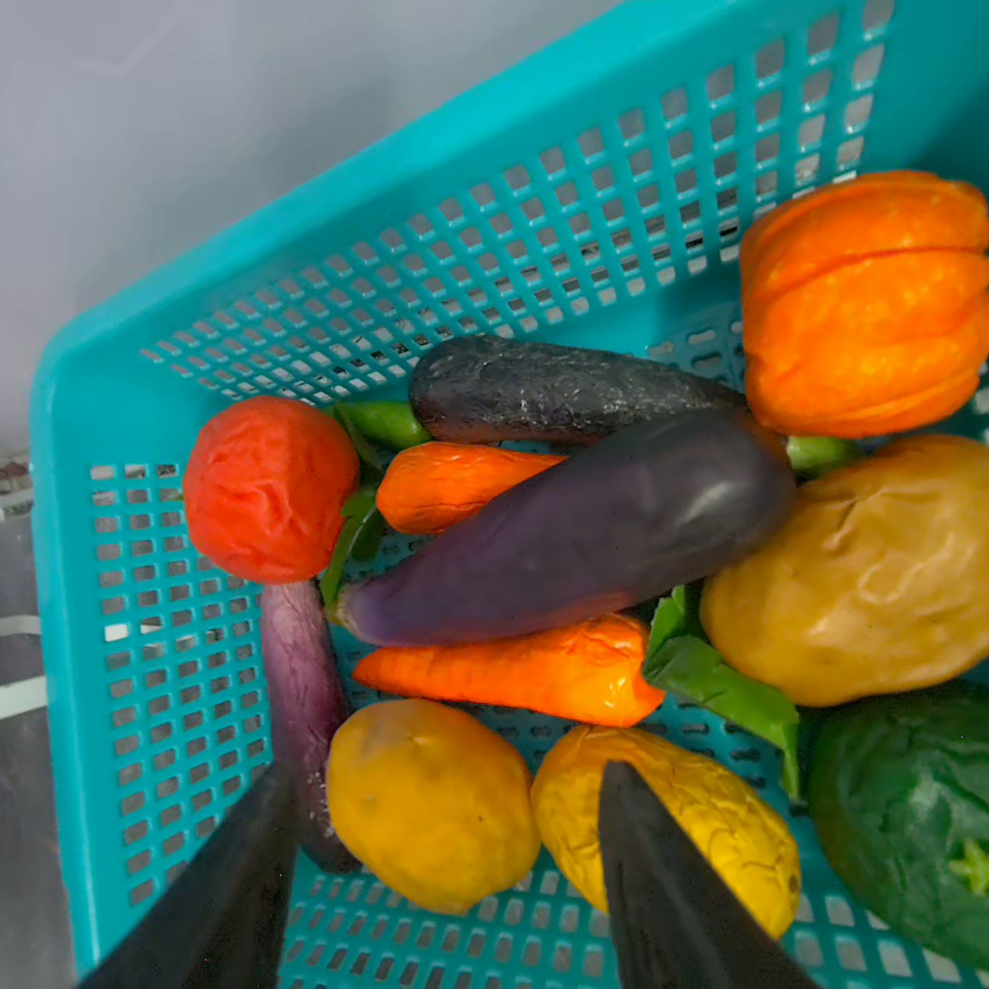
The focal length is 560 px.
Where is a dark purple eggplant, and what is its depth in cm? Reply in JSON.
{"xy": [667, 499], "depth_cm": 14.9}
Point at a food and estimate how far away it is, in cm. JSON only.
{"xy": [431, 812], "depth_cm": 19.8}
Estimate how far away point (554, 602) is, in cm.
17.7
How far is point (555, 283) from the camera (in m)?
0.198
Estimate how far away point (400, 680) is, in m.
0.236
